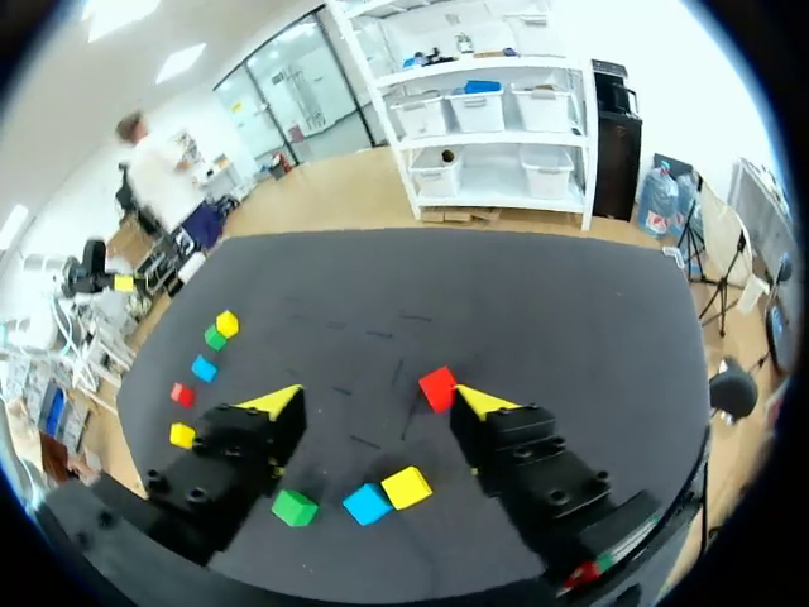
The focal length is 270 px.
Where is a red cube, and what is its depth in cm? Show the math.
Pixel: (436, 385)
Edge pixels: (427, 398), (455, 382)
Apparent span = √((455 − 427)² + (398 − 382)²) = 32 px
Physical span ≈ 2.9 cm
Depth = focal length × physical span ÷ apparent span = 270 × 2.9 ÷ 32 = 24.5 cm
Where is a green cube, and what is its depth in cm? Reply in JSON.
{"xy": [293, 506], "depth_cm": 18.4}
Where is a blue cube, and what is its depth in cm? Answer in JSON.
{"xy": [367, 505], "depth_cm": 17.4}
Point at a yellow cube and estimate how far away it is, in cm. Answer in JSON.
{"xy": [406, 487], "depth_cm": 17.9}
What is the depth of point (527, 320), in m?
0.28
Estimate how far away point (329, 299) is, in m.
0.41
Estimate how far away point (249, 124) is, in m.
3.36
